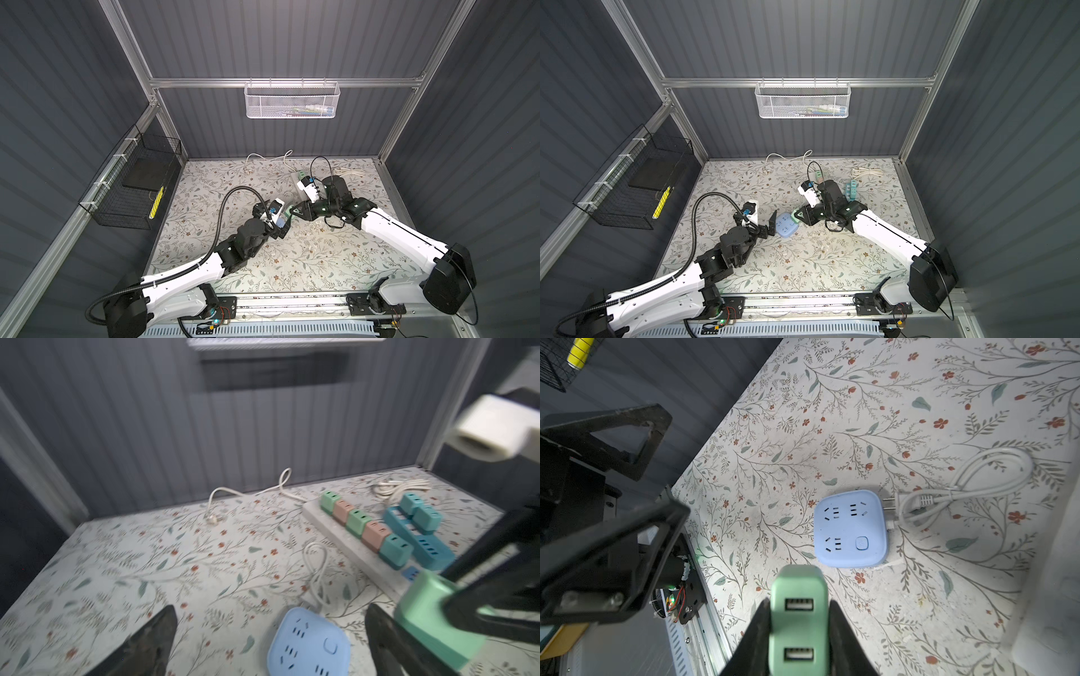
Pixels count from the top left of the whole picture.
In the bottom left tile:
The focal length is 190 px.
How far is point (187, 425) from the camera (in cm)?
50.7
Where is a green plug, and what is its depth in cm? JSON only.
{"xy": [432, 619], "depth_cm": 12.6}
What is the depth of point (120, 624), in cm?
32.0
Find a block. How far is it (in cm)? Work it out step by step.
Location: (395, 552)
Endpoints: (387, 563), (403, 540)
Size in the image = √((403 − 387)² + (563 − 540)²) = 28 px
True size ≈ 4.8 cm
Distance from the camera = focal length × true size ÷ size in the image = 190 × 4.8 ÷ 28 = 32.6 cm
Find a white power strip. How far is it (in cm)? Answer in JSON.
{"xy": [330, 525], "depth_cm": 44.0}
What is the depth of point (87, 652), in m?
0.29
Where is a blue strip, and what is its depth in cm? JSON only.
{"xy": [420, 539], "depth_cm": 39.4}
